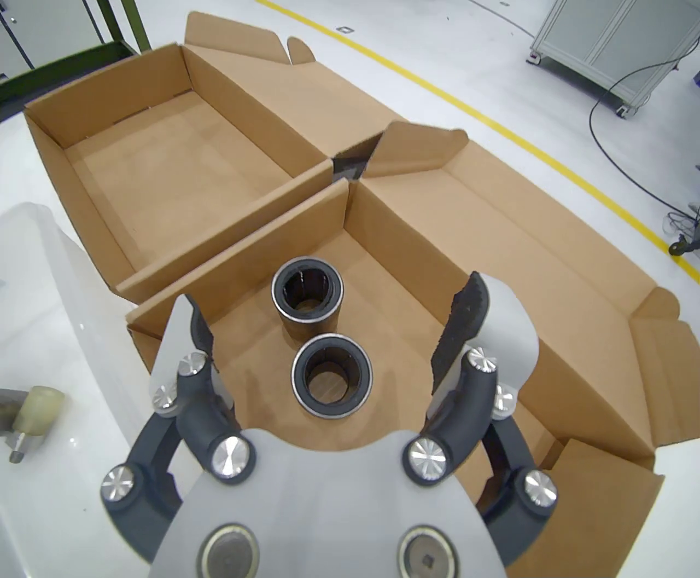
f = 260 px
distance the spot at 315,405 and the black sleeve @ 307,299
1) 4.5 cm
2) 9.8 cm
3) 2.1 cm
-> 2
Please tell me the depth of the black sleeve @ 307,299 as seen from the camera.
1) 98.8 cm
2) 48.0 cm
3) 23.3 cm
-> 3
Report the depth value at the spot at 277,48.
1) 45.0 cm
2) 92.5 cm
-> 1
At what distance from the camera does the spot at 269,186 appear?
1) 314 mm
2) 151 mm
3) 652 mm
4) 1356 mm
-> 1
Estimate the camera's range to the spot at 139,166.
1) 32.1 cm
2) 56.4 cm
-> 1
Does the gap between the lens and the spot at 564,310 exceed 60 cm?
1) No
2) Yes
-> 1
